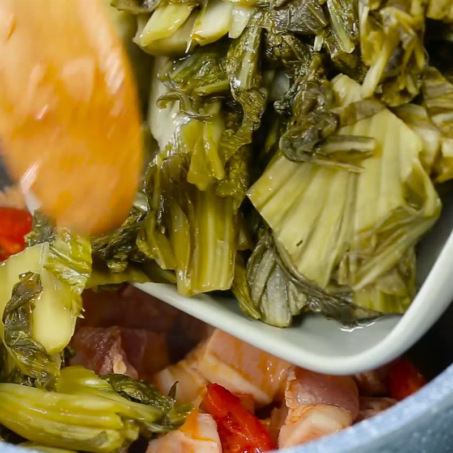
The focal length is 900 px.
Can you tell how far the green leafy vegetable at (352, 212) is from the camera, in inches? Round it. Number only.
10
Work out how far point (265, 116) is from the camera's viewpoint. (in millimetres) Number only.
274
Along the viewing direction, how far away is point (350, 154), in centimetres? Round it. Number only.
24
